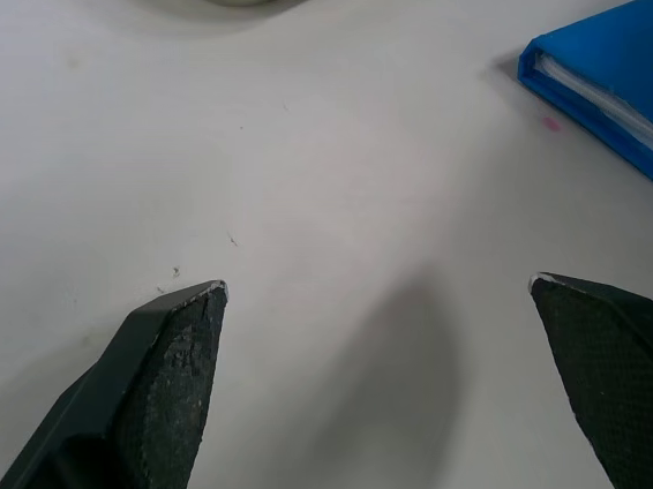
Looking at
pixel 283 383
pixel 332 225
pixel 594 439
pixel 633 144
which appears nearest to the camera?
pixel 594 439

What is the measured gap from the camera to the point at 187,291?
3.53 inches

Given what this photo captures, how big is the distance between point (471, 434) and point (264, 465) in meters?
0.052

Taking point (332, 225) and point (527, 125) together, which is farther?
point (527, 125)

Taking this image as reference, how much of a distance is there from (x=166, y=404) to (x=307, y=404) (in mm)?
52

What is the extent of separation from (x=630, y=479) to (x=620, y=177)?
0.146 meters

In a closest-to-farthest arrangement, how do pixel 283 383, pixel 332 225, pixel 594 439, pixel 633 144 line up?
pixel 594 439 → pixel 283 383 → pixel 332 225 → pixel 633 144

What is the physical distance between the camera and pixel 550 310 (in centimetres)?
9.3

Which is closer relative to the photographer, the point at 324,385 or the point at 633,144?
the point at 324,385

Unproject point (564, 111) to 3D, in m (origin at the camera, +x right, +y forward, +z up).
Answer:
(0.104, 0.194, 0.058)

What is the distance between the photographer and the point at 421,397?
0.117 m

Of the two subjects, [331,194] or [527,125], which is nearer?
[331,194]

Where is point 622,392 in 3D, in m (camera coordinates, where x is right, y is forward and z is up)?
(0.047, 0.070, -0.023)

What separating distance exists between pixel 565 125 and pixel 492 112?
1.32 inches

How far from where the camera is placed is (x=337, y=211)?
148 millimetres

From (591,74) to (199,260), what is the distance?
0.544 ft

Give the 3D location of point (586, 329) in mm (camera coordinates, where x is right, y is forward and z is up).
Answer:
(47, 80, -15)

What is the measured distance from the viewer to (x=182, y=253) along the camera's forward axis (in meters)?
0.133

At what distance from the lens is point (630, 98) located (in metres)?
0.170

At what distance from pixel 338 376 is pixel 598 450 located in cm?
6.0

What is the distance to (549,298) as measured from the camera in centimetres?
9.3

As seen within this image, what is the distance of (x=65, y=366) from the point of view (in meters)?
0.111

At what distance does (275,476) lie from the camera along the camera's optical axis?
103 mm
